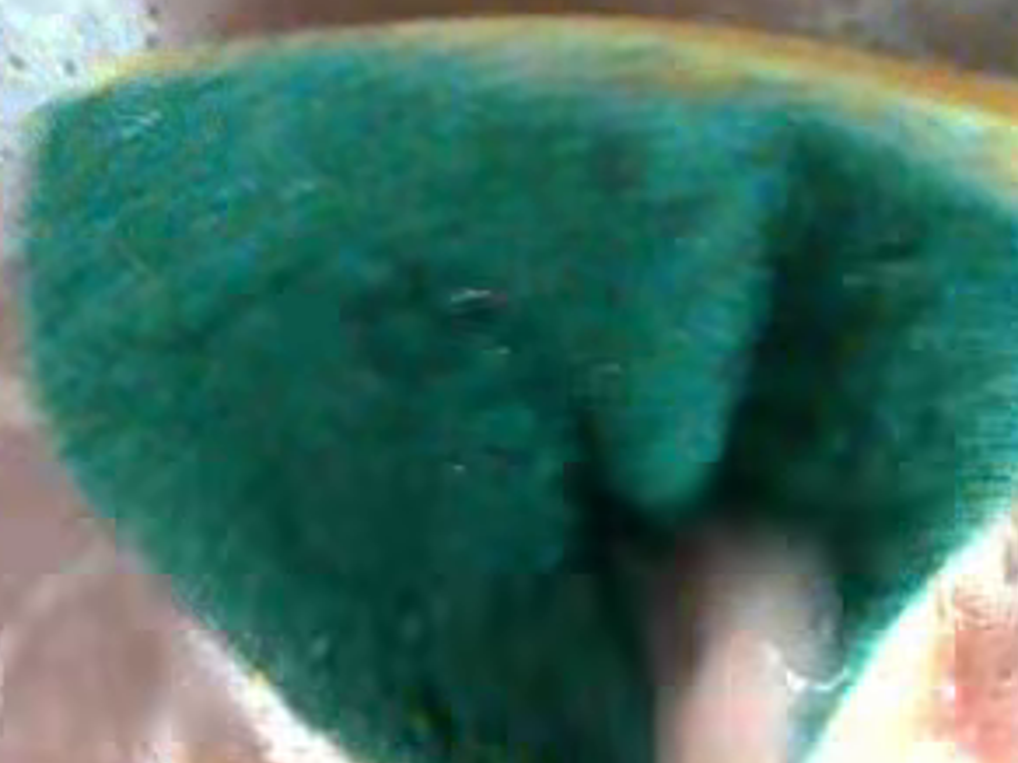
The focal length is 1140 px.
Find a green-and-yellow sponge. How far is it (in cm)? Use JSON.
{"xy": [606, 383], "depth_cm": 7.9}
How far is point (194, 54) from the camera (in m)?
0.084
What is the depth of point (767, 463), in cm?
8.1
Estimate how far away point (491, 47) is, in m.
0.079
